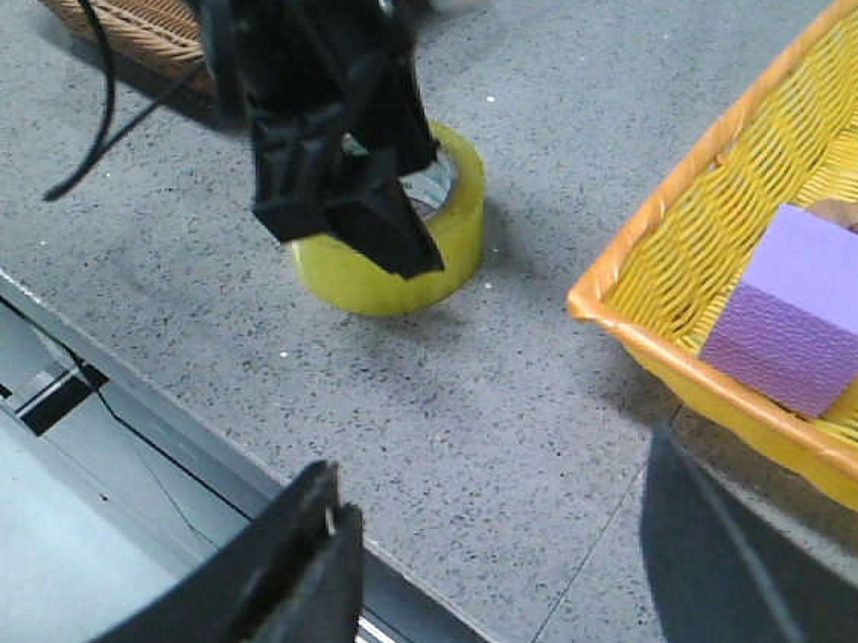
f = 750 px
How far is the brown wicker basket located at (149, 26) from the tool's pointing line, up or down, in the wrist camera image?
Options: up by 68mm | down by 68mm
up by 68mm
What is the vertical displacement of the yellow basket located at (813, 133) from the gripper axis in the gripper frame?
up by 8mm
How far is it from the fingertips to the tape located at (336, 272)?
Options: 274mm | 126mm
274mm
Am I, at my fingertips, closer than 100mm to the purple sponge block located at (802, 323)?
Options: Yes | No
No
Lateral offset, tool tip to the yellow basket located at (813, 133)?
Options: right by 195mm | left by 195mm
right by 195mm
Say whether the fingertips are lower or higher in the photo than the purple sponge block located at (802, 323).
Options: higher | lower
lower
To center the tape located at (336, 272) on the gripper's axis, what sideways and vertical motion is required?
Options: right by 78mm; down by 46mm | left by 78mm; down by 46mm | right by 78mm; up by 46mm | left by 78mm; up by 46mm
left by 78mm; down by 46mm
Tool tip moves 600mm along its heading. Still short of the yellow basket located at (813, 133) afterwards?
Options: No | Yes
No
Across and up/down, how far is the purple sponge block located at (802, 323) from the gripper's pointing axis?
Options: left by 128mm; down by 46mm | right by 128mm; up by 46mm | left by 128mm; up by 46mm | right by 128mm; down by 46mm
right by 128mm; down by 46mm
